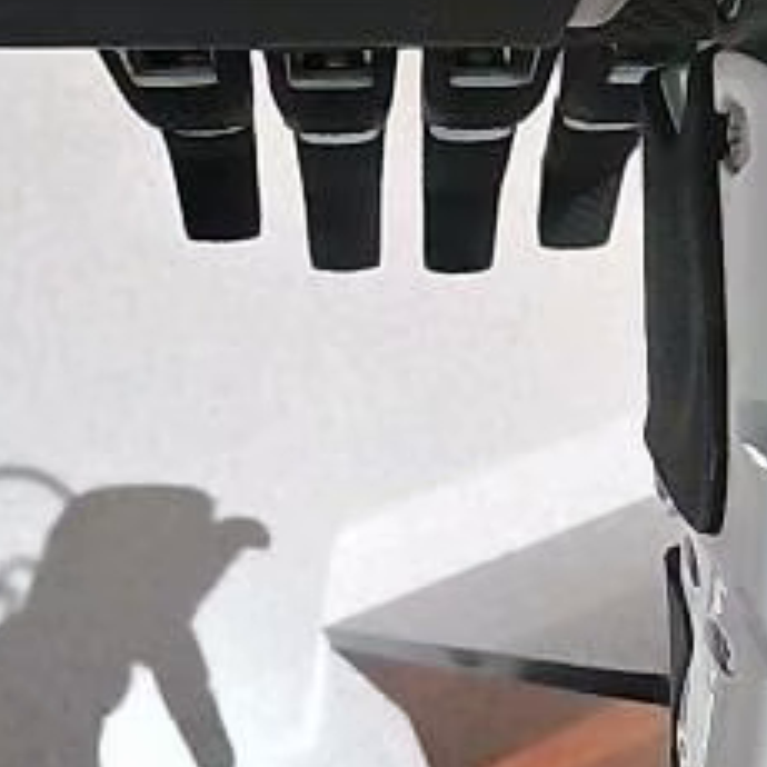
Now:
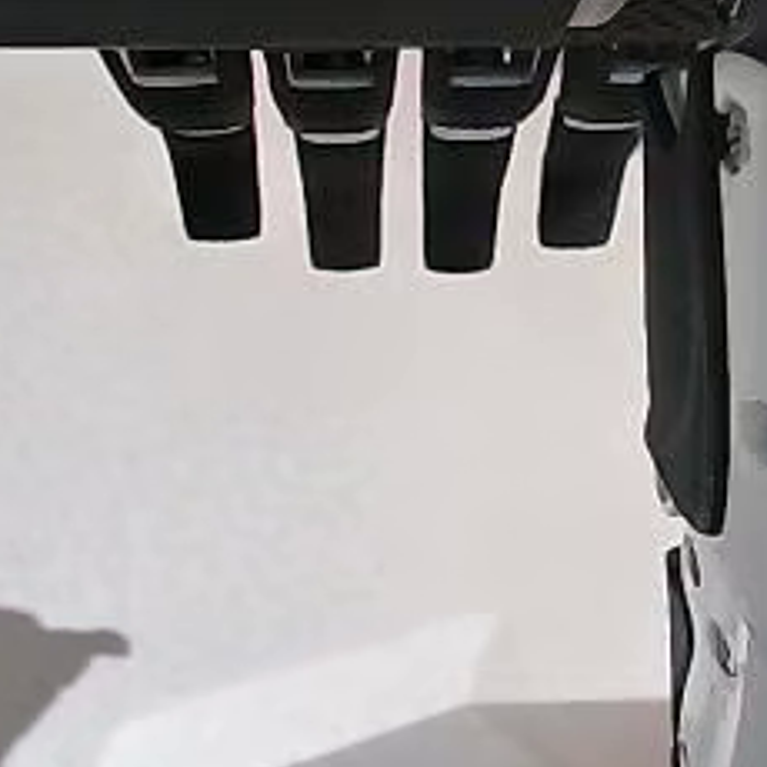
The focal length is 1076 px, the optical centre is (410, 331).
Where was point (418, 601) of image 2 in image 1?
[609, 394]
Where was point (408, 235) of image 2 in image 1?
hidden
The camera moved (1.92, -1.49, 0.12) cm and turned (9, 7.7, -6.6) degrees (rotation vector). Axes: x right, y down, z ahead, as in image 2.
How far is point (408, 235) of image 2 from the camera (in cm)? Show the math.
Match in image 1: hidden, so can't triangulate
Estimated depth ~ 88.0 cm
